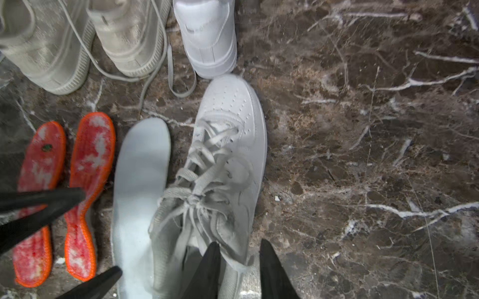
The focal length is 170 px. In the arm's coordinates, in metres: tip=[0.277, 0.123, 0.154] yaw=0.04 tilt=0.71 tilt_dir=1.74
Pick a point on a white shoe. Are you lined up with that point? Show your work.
White shoe: pixel (205, 18)
Where the gripper would land, going straight down: (245, 231)
Offset right in the image: about -0.040 m
Offset up in the image: about 0.201 m
Image right, in the arm's axes = (cos(yaw), sin(yaw)) = (cos(0.04), sin(0.04)) = (0.999, 0.040)
Image up, in the arm's axes = (-sin(yaw), cos(yaw)) = (-0.040, 0.999)
Move = offset right * image right + offset up * image up = -0.040 * (0.999, 0.040) + 0.201 * (-0.040, 0.999) = (-0.048, 0.199) m
Goal = tip + move = (0.277, 0.123) + (-0.048, 0.199) = (0.229, 0.322) m
Length of the move = sqrt((-0.048)^2 + 0.199^2) = 0.205 m
Lined up (within 0.02 m)? 0.205 >= 0.02, so no
